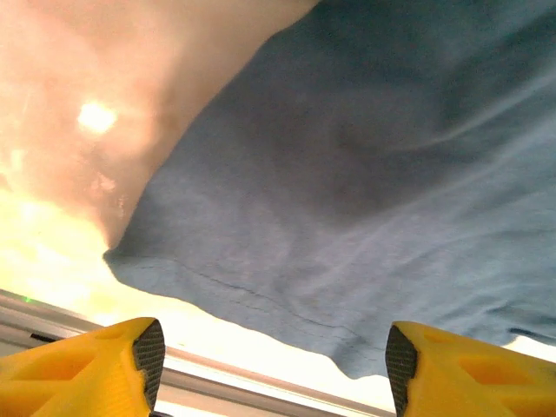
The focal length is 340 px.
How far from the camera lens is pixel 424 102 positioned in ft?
0.330

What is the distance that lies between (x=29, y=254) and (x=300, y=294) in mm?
100

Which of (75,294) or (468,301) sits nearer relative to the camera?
(75,294)

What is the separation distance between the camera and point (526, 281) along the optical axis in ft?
0.489

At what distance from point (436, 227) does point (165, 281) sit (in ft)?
0.342

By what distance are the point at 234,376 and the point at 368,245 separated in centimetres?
9.0

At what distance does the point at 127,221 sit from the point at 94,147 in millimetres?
27

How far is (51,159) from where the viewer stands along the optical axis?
0.329 feet

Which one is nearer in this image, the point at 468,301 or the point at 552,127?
the point at 552,127

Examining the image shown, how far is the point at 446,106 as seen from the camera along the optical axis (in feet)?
0.334

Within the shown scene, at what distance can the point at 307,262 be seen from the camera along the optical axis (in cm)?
13.1

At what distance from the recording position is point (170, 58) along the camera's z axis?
0.090 metres

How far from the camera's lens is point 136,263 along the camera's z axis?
0.123 metres

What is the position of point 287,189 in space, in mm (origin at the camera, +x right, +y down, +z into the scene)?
(5, -7, 114)

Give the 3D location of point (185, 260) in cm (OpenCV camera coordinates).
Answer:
(-3.2, 1.8, 12.4)

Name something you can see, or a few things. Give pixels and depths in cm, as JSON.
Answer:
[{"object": "slate-blue t-shirt", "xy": [347, 174], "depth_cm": 11.3}]

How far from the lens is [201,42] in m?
0.088

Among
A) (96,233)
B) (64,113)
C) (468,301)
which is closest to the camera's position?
(64,113)
